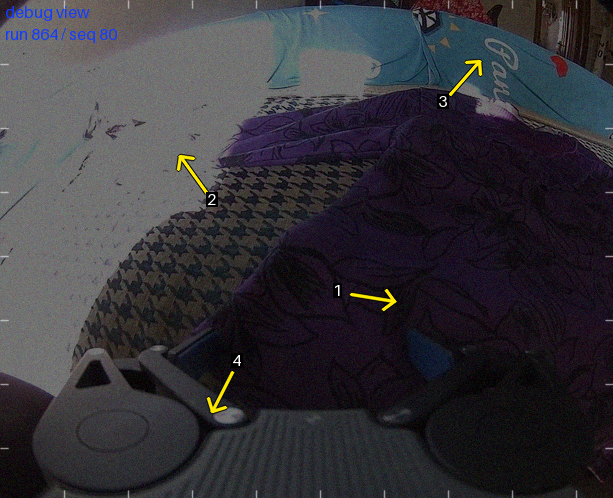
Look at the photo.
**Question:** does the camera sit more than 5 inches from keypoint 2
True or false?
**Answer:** true

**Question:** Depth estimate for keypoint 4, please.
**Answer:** 2.5 inches

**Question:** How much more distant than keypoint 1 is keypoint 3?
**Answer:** 8.0 inches

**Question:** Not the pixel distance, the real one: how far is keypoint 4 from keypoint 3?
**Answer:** 24.6 inches

